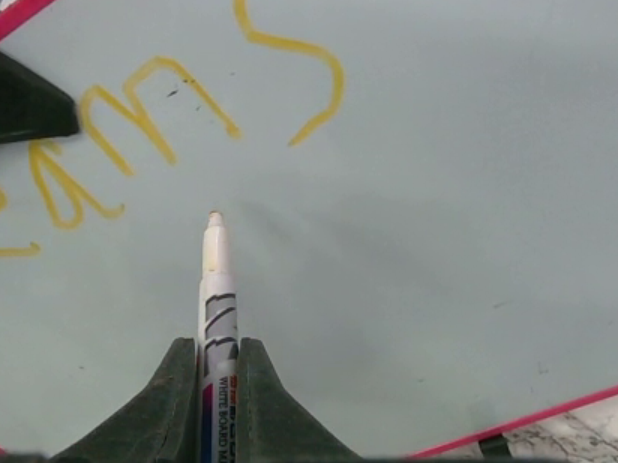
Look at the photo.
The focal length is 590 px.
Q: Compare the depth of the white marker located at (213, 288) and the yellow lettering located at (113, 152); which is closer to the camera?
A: The white marker, I think.
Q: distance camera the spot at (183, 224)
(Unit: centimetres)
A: The spot at (183, 224) sits about 21.5 centimetres away.
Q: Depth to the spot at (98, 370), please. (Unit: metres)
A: Roughly 0.252 metres from the viewpoint.
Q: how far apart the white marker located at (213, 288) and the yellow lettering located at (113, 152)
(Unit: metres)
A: My estimate is 0.074 metres.
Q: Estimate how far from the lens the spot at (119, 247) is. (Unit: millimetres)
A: About 217 millimetres from the camera.
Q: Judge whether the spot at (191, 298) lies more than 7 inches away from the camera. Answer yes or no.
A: Yes.
